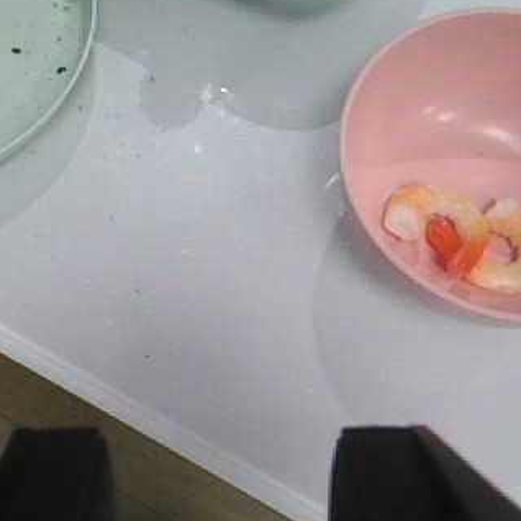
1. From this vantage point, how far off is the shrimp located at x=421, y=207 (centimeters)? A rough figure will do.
34
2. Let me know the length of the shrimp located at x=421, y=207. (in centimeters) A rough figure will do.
4
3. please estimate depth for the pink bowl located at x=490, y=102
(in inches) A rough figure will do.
14
